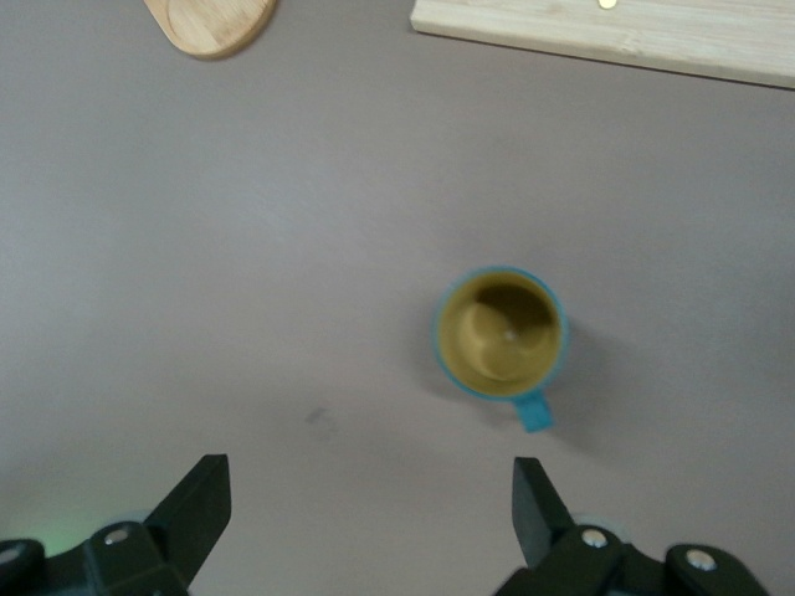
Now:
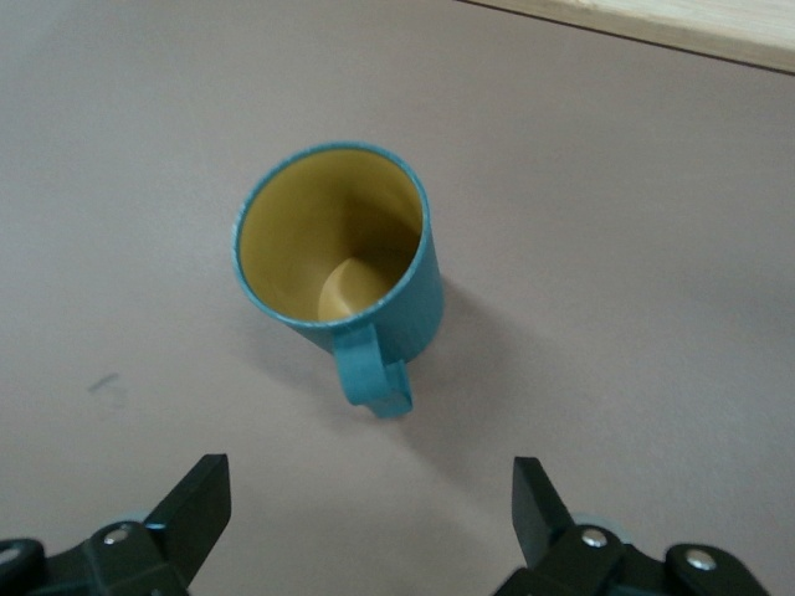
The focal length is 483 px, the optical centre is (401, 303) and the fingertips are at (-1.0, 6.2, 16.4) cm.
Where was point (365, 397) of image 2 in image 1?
[538, 430]
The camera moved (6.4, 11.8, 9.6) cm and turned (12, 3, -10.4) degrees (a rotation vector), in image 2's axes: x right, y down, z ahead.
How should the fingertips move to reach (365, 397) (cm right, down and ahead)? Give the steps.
Match in image 1: (538, 430)
Lens distortion: small
Without the rotation = (538, 430) rotated by (-12, -3, 10.4) degrees = (485, 566)
Shift in y = 566 - 397 = 169 px
Pixels from centre = 566 - 303 = 263 px
Depth = (focal length * move down - pixels from centre * move ahead) / shift = (483 * 11.8 - 263 * 9.6) / 169 = (5699.4 - 2524.8) / 169 = 3174.6 / 169 = 18.8 cm
Right of the camera = (x - centre x) * depth / focal length = (365 - 401) * 18.8 / 483 = -1.4 cm
Down from the camera = (y - centre y) * depth / focal length = (397 - 303) * 18.8 / 483 = 3.7 cm
From the fingertips = (right, down, depth) - fingertips = (-1.4, 3.7, 18.8) - (-1.0, 6.2, 16.4) = (-0.4, -2.5, 2.4) cm
Between the fingers? no
